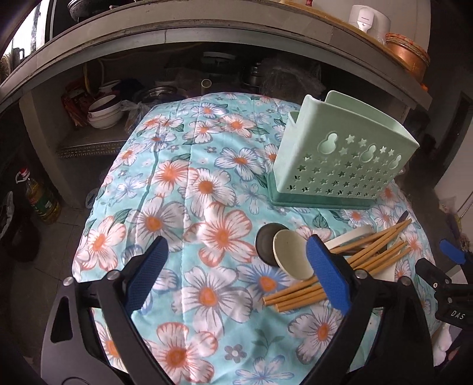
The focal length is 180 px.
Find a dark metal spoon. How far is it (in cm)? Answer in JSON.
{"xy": [267, 240], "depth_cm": 16.6}
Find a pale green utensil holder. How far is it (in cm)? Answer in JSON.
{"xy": [340, 154], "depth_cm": 16.9}
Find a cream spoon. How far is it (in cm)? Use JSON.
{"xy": [291, 255], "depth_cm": 16.5}
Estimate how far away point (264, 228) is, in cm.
17.3
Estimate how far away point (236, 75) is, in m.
0.745
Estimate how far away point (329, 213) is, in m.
0.230
